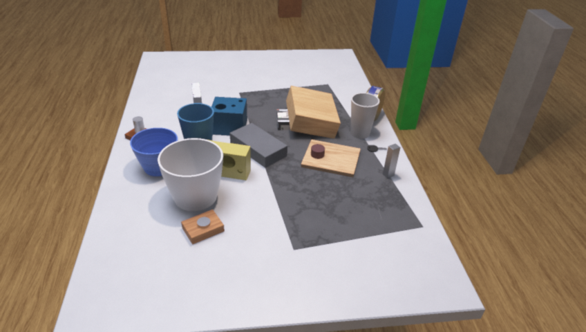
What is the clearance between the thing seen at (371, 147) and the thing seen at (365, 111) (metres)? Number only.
0.031
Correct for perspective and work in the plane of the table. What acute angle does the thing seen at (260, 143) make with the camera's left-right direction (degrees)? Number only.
46
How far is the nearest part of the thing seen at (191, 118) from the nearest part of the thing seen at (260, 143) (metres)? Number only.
0.043
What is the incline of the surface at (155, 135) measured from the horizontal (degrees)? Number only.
78
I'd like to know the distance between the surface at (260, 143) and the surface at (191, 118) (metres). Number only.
0.163
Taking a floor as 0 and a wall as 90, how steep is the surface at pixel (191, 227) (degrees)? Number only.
0
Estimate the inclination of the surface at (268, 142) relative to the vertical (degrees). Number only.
90
